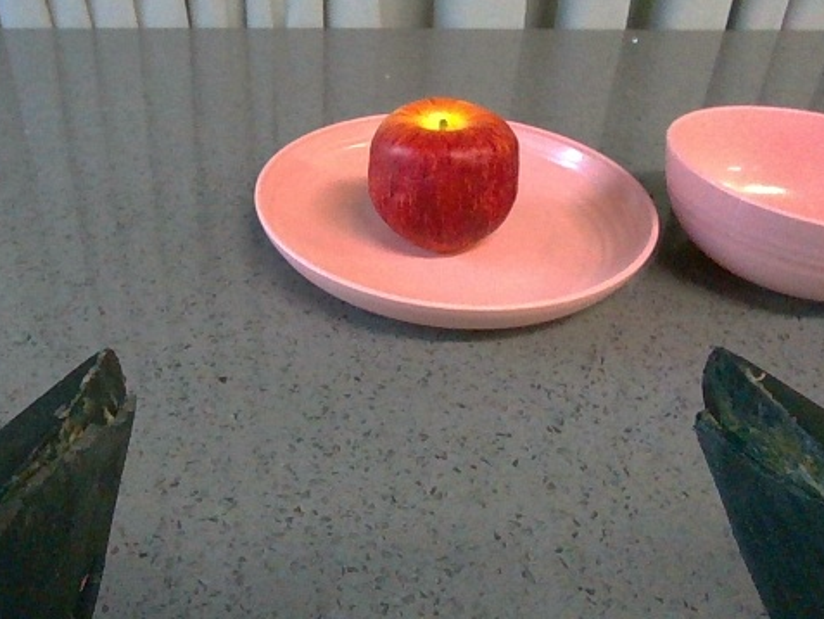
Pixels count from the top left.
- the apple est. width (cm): 7
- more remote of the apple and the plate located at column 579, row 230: plate
